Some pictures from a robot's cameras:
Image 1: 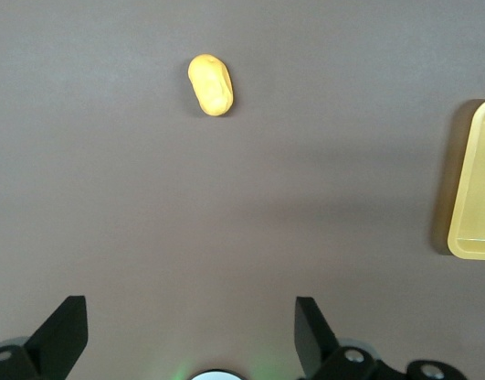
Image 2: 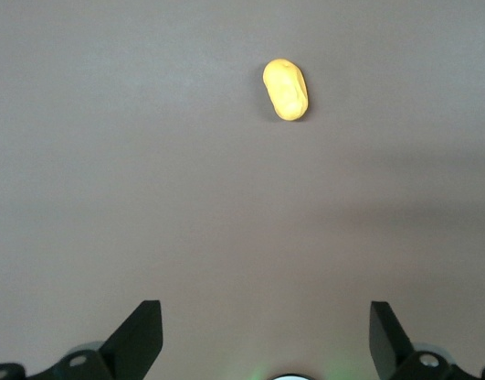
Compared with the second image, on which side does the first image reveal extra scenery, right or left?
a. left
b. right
b. right

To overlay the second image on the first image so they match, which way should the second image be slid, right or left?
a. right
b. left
b. left

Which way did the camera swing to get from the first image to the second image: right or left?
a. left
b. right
a. left

